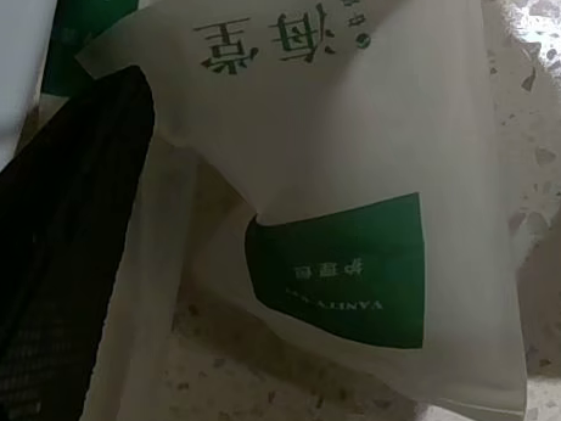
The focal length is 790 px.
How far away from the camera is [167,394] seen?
0.169 meters

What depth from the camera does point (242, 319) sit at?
0.164 metres

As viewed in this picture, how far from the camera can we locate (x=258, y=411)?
0.554 feet

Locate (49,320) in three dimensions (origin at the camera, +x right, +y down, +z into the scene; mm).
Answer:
(-24, 11, 86)

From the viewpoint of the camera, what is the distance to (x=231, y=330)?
16.5 cm

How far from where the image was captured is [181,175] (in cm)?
15.1

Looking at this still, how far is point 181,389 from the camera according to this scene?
0.169 metres

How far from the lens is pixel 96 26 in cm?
11.8

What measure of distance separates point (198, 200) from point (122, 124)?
0.052 meters

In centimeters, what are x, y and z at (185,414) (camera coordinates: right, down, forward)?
(-1.9, 4.2, 17.0)

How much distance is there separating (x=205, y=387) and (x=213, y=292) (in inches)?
0.82

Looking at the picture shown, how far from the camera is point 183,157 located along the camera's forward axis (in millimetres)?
149

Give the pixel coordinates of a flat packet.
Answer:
(347, 160)
